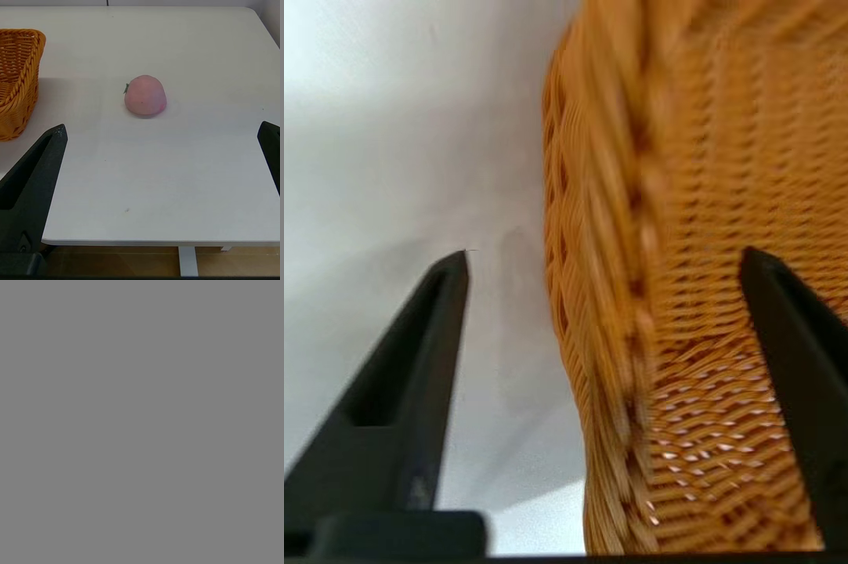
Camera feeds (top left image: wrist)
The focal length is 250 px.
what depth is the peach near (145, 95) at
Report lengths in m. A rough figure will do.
Estimated at 0.39 metres.
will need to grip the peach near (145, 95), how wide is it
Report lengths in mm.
That'd be about 68 millimetres.
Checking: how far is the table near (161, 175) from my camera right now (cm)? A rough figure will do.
Depth: 34 centimetres.
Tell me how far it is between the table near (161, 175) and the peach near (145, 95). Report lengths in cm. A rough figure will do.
13 centimetres
